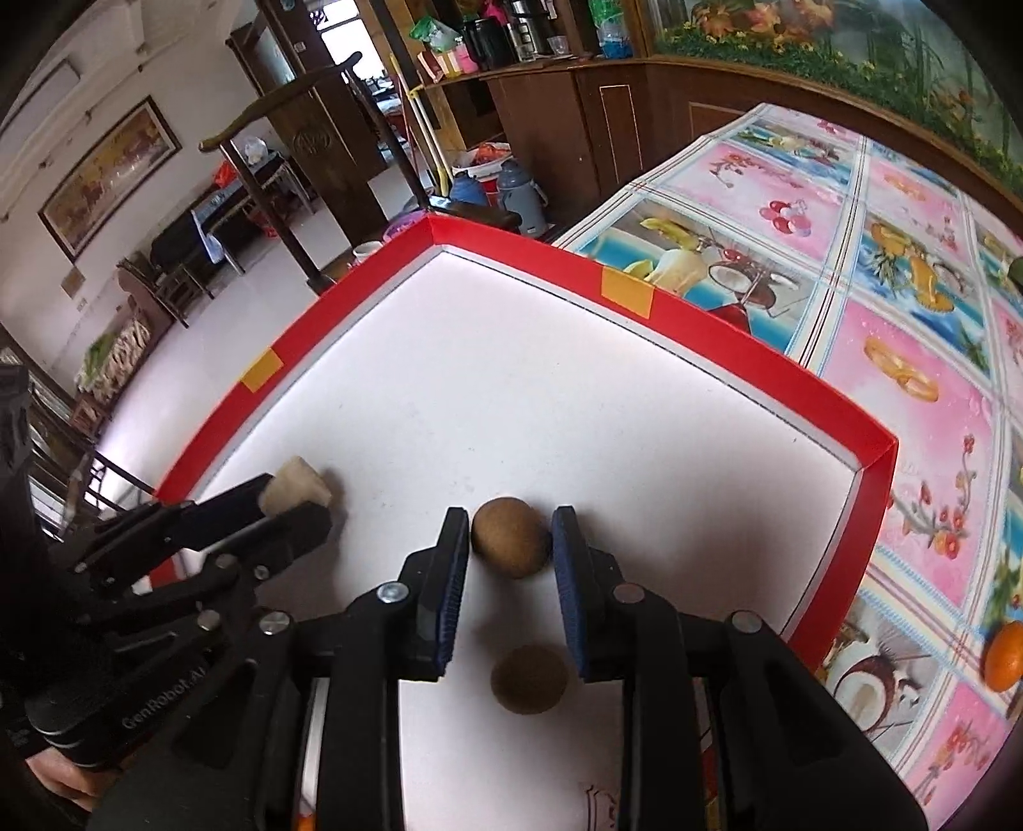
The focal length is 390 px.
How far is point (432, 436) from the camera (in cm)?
16.0
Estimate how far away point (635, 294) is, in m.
0.147
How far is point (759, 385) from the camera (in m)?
0.126
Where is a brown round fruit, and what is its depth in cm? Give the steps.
Location: (509, 535)
Opposite edges: (478, 509), (544, 563)
Size in pixels = √((544 − 478)² + (563 − 509)²) = 85 px
True size ≈ 2.6 cm
Depth = focal length × true size ÷ size in pixels = 390 × 2.6 ÷ 85 = 11.9 cm
